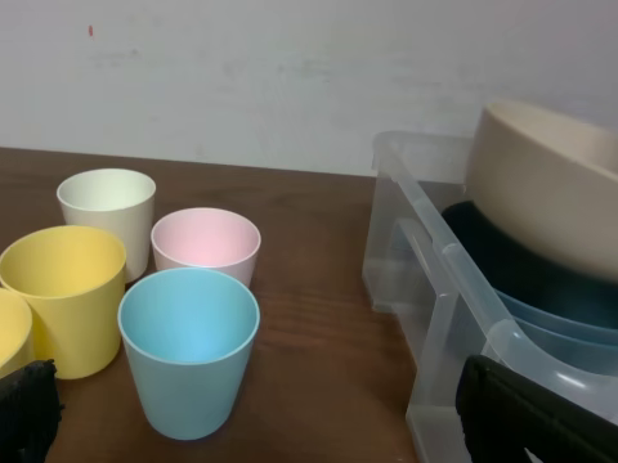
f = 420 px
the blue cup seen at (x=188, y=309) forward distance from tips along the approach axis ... 15.2 cm
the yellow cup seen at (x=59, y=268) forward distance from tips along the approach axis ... 18.4 cm
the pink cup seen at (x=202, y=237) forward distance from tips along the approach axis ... 22.8 cm
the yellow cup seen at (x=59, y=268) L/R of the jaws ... Left
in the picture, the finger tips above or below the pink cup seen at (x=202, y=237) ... Below
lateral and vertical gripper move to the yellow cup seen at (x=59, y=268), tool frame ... Left by 13.5 cm and down by 8.1 cm
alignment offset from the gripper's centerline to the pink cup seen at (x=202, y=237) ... Left by 3.8 cm and down by 7.8 cm
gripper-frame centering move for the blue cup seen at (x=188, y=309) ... Left by 4.0 cm and down by 9.2 cm
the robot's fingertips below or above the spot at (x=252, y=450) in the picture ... Above
